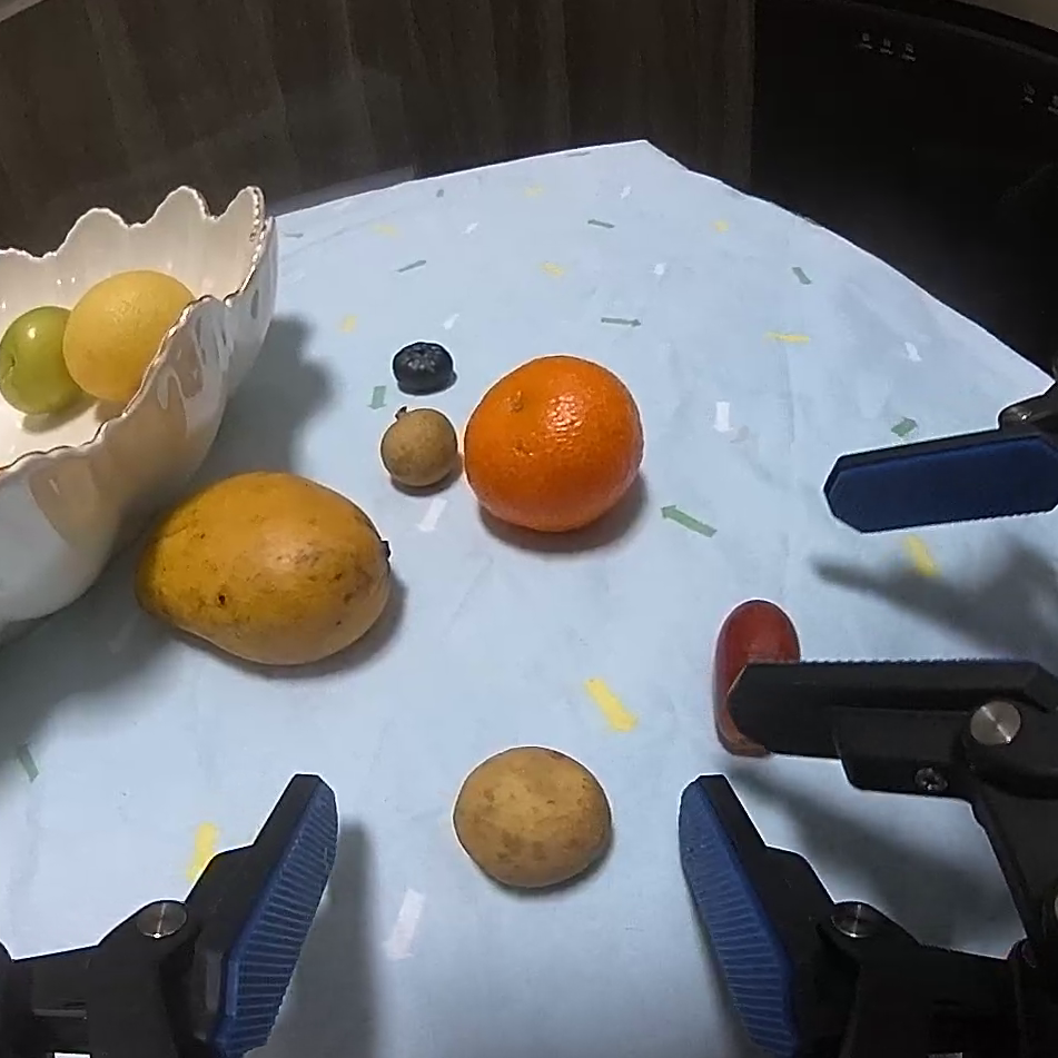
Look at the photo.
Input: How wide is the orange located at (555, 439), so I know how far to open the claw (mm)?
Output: It measures about 44 millimeters.
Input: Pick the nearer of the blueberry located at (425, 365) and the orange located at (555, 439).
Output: The orange sits closer.
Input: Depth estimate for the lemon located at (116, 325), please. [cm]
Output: Maybe 20.3 centimeters.
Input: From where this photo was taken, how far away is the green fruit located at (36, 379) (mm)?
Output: Its depth is about 221 millimeters.
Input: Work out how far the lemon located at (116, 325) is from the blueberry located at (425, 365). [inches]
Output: Just about 4.6 inches.
